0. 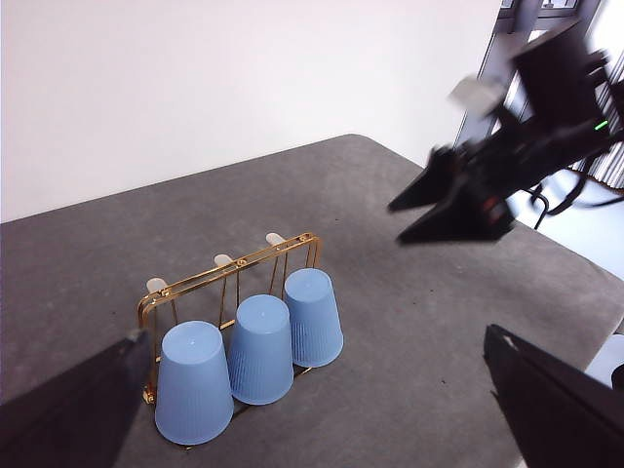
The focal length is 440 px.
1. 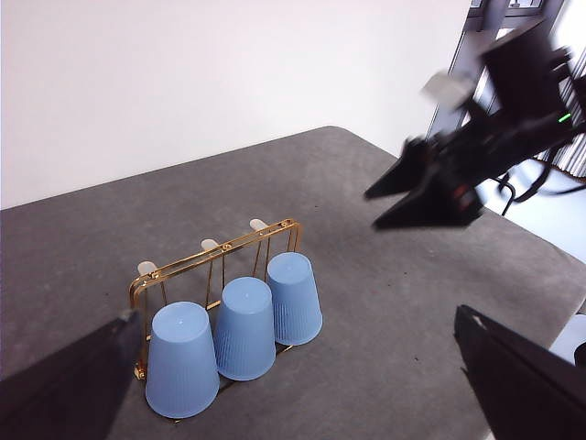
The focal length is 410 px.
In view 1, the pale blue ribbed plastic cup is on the left.
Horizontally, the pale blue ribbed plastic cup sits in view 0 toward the left.
